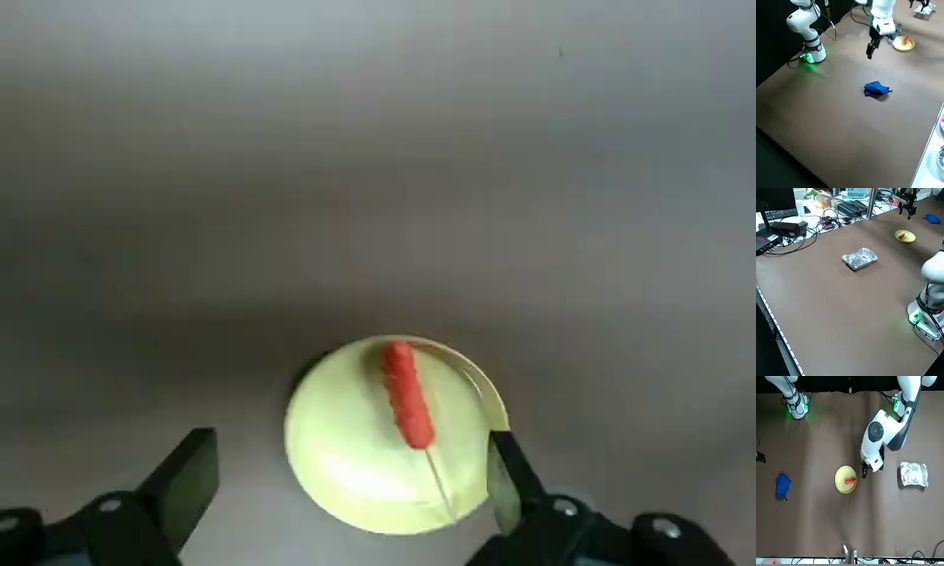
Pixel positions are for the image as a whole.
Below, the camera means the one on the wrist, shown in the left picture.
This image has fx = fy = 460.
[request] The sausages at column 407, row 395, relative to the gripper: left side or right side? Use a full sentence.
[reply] With respect to the fingers, the sausages at column 407, row 395 are located on the right.
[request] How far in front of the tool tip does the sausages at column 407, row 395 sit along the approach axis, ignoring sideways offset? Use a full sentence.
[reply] Projected onto the approach axis, the distance from the fingertips to the sausages at column 407, row 395 comes to 7.8 inches.
